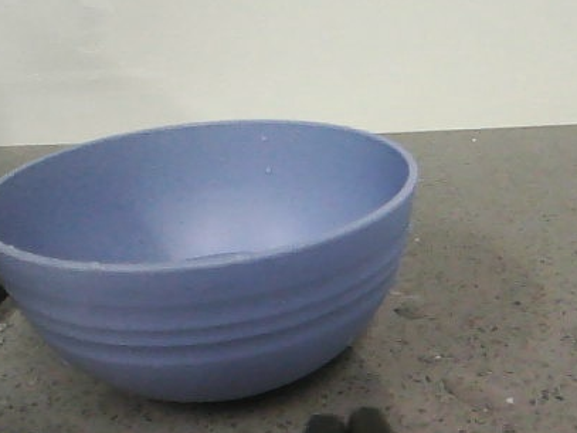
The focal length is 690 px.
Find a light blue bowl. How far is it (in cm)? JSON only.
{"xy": [197, 261], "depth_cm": 18.1}
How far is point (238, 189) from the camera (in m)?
0.319
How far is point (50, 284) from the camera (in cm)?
18.9
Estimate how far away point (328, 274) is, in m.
0.204
